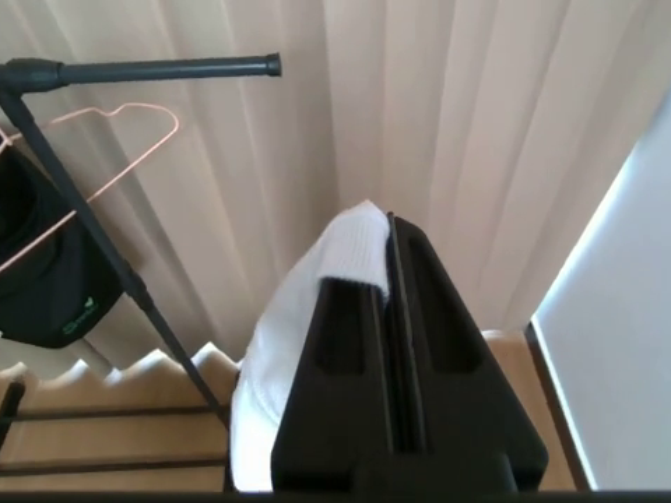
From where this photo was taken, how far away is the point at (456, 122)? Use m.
About 0.865 m

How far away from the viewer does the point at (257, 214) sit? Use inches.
About 41.2 in

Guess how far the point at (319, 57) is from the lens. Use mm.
About 761 mm

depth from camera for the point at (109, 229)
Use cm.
About 109.7 cm

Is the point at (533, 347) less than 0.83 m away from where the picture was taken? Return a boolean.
False

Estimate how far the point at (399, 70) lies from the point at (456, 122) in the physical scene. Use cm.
About 16.3 cm

